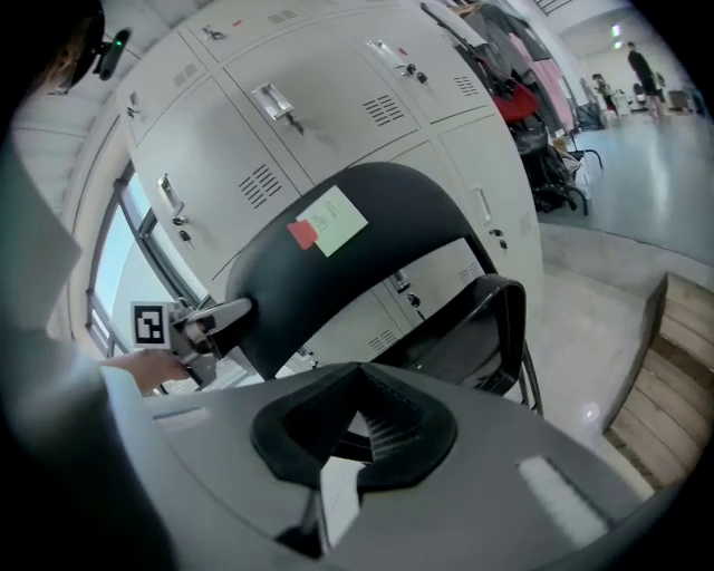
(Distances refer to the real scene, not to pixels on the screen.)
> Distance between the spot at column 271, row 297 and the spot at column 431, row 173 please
about 0.385 m
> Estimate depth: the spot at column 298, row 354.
about 0.373 m
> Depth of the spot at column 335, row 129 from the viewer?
about 0.251 m
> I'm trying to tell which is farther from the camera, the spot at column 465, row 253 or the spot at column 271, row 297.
the spot at column 465, row 253
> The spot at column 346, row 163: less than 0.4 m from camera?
yes
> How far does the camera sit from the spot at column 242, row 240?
about 0.279 m
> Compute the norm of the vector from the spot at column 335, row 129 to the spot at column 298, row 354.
about 0.487 m
